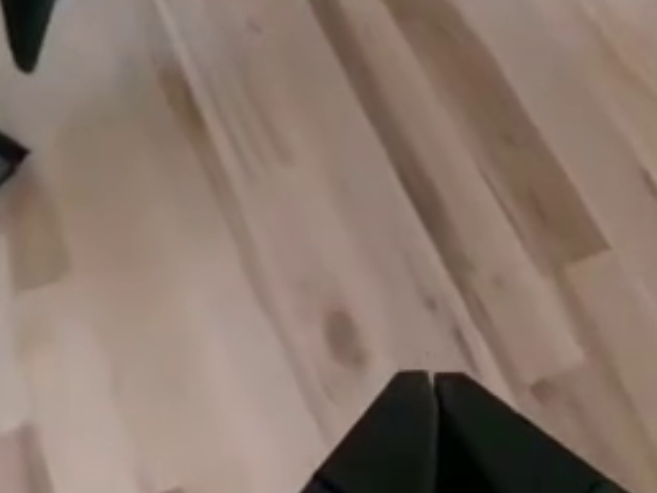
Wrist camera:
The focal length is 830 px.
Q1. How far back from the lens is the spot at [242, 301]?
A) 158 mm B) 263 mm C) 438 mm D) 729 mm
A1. C) 438 mm

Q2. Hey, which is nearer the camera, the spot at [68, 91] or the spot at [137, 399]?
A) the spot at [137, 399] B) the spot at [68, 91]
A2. A) the spot at [137, 399]

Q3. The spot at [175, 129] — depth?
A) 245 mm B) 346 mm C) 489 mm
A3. C) 489 mm

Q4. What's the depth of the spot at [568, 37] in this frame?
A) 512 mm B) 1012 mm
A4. A) 512 mm

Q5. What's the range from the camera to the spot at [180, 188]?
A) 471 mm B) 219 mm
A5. A) 471 mm

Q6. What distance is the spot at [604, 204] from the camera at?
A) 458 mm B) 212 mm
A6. A) 458 mm

